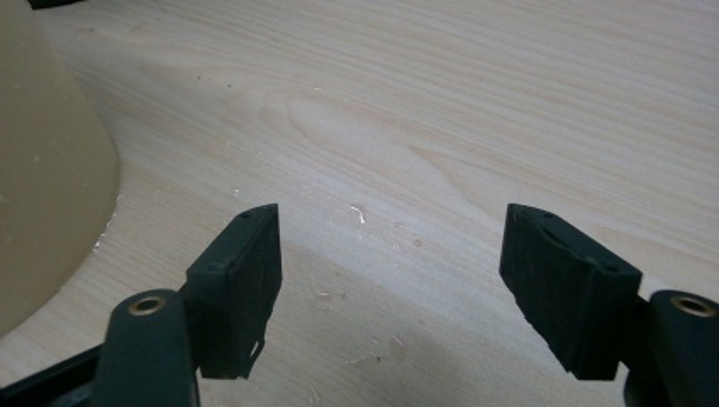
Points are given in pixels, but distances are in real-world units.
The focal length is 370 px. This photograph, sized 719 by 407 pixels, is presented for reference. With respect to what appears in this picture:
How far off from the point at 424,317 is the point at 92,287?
122 millimetres

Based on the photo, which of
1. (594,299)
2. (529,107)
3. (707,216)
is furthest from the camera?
(529,107)

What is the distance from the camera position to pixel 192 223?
15.1 centimetres

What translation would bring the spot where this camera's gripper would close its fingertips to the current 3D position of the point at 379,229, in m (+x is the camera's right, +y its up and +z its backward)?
(-0.001, -0.004, -0.039)

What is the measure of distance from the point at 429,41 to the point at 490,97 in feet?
0.188

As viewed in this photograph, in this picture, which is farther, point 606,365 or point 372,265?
point 372,265

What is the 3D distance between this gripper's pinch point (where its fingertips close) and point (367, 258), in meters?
0.036

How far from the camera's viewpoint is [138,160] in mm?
168

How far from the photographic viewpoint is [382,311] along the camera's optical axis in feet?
0.437

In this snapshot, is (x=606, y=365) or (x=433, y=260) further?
(x=433, y=260)

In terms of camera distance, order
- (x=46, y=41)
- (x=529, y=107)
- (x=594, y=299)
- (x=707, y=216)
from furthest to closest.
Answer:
(x=529, y=107)
(x=707, y=216)
(x=46, y=41)
(x=594, y=299)

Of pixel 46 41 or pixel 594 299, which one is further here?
pixel 46 41

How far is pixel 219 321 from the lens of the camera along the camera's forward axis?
66 mm

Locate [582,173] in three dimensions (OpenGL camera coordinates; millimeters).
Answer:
(105, 14, -172)

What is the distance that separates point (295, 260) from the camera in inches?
5.63

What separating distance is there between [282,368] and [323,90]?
139 millimetres

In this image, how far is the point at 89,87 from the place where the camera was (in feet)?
0.636

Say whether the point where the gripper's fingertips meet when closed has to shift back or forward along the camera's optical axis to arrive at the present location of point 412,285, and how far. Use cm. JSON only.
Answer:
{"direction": "forward", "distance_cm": 2.6}

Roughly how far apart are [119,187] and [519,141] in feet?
0.612

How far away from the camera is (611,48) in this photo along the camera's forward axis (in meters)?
0.230

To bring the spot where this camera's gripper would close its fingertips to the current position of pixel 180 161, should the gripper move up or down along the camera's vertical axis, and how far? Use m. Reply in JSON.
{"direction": "up", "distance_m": 0.025}

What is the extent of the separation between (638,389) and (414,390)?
0.069 metres

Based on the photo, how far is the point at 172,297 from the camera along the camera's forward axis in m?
0.064

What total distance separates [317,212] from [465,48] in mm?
146

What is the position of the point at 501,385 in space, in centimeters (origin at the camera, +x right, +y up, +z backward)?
(4.7, -6.0, -12.0)

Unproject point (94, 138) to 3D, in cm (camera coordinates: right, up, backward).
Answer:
(-10.4, 2.6, -14.4)

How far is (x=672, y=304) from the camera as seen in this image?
6.3 cm
